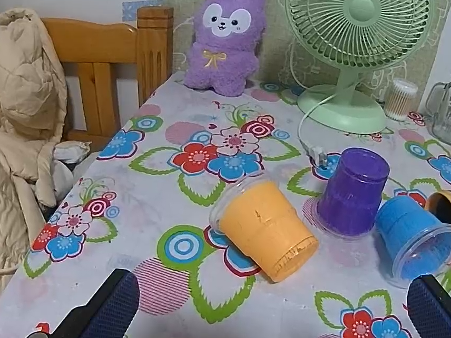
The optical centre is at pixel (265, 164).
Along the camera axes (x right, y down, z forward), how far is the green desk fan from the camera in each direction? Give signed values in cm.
11.6, -20.9, 40.0
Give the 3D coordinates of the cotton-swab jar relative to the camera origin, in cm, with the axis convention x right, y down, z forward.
26.3, -15.9, 59.4
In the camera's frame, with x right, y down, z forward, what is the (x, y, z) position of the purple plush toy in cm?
-8.1, -24.4, 53.1
